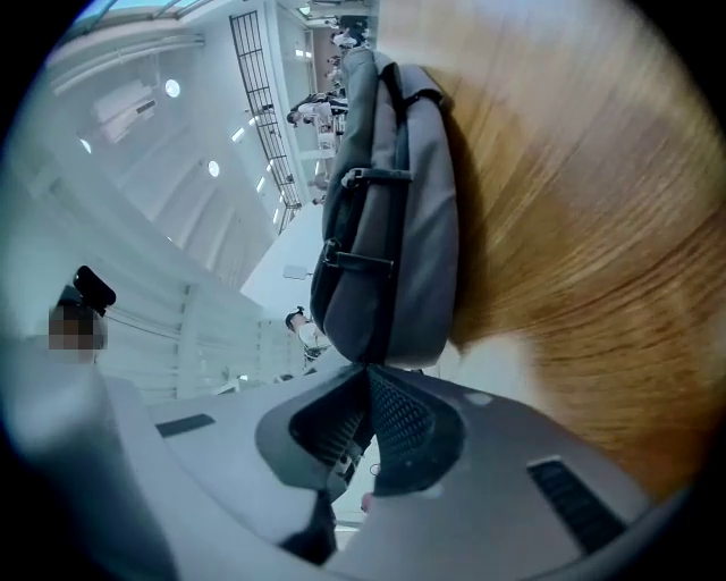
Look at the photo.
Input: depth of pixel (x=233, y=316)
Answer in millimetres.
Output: 2359
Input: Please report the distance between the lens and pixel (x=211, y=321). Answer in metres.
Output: 1.866
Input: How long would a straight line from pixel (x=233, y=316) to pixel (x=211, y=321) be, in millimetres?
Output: 494
